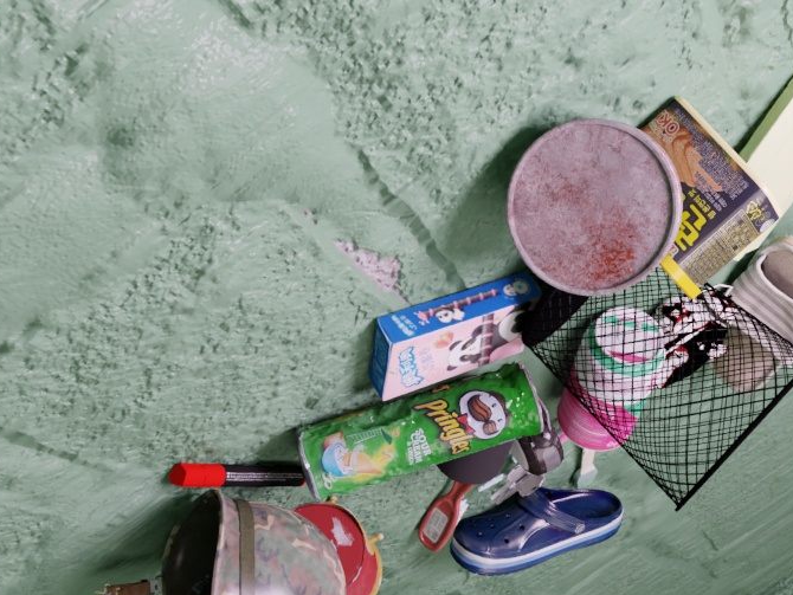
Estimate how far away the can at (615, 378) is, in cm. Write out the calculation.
Opposite edges: (651, 315), (571, 440)
Physical size across the view ≈ 16.0 cm
Apparent size = √((651 - 571)² + (440 - 315)²) = 148 px
Focal length ≈ 1090 px
Distance = focal length · physical size / apparent size = 1090 · 16.0 / 148 = 117.8 cm
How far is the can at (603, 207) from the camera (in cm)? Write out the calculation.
Opposite edges: (593, 119), (593, 296)
Physical size across the view ≈ 13.6 cm
Apparent size = 296 - 119 = 177 px
Distance = focal length · physical size / apparent size = 1090 · 13.6 / 177 = 83.8 cm
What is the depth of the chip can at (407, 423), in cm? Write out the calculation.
Opposite edges: (301, 466), (536, 394)
Physical size across the view ≈ 22.7 cm
Apparent size = √((536 - 301)² + (466 - 394)²) = 246 px
Distance = focal length · physical size / apparent size = 1090 · 22.7 / 246 = 100.6 cm
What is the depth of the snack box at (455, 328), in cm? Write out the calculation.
Opposite edges: (372, 354), (541, 293)
Physical size across the view ≈ 16.2 cm
Apparent size = √((541 - 372)² + (354 - 293)²) = 180 px
Distance = focal length · physical size / apparent size = 1090 · 16.2 / 180 = 98.1 cm
